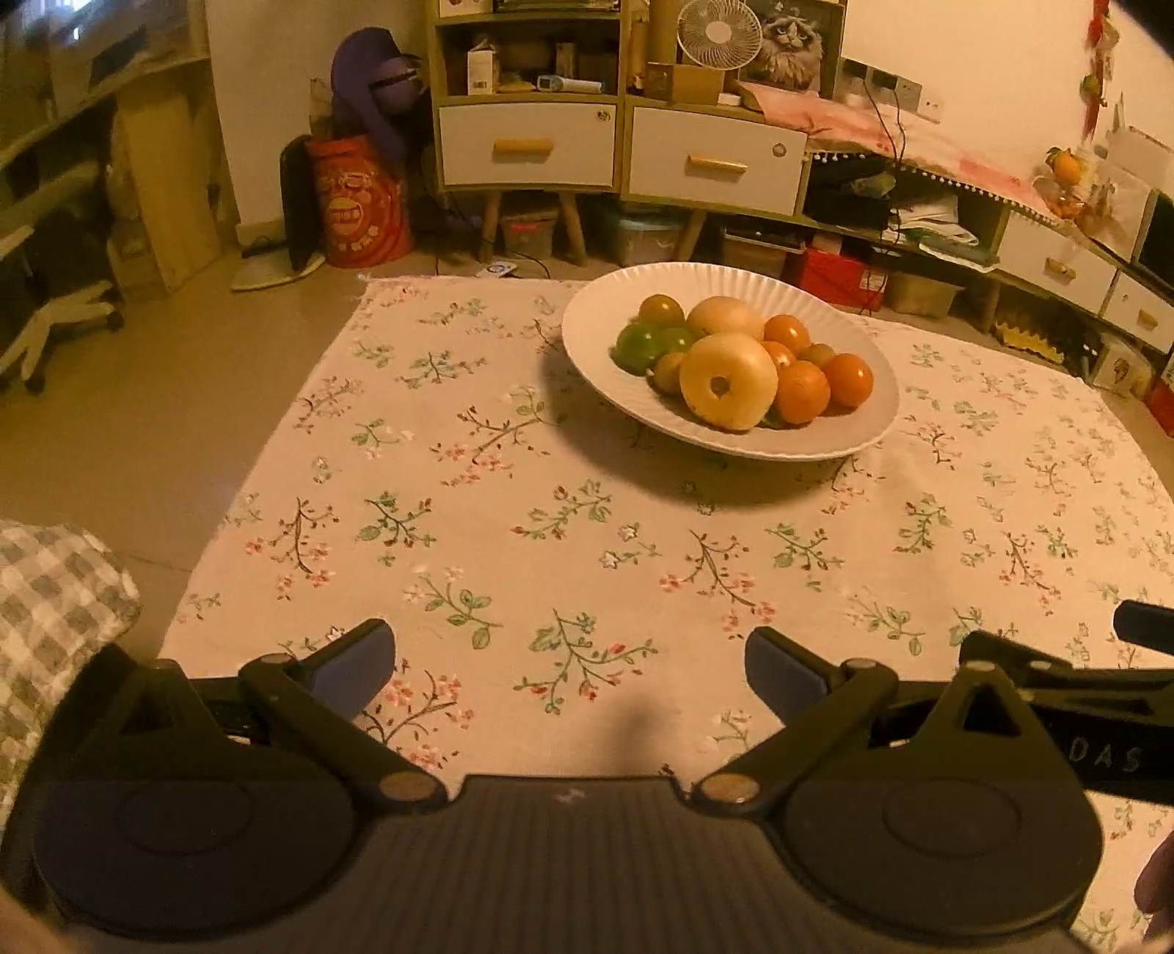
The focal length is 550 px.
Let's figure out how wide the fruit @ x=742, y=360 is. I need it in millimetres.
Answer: 51 mm
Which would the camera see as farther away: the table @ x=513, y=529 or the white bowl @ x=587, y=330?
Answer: the white bowl
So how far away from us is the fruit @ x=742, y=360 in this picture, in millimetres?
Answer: 255 mm
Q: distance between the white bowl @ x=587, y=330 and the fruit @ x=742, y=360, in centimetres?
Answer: 10.4 cm
